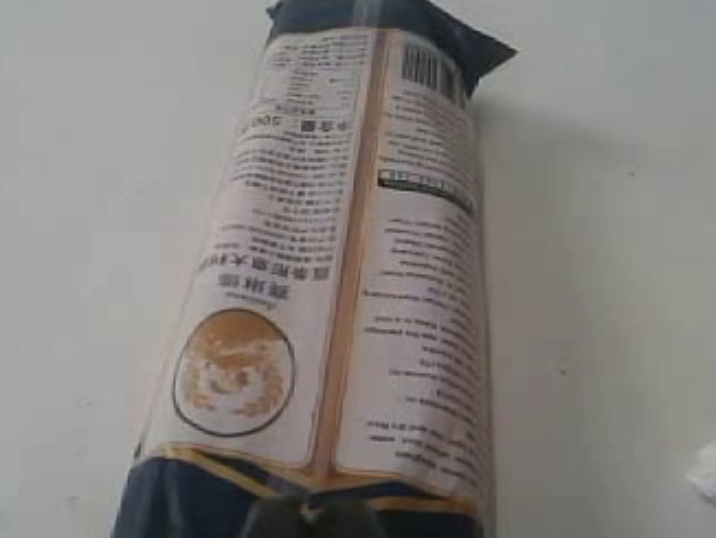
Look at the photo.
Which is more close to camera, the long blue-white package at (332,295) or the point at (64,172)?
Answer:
The long blue-white package at (332,295).
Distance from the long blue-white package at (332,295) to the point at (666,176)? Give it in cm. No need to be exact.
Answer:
19 centimetres.
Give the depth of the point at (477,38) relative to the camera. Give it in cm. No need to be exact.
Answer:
41 centimetres.
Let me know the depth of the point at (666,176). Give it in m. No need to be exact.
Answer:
0.43 metres.
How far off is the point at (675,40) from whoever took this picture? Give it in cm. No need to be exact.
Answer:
51 centimetres.
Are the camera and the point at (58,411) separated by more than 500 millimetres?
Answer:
No.
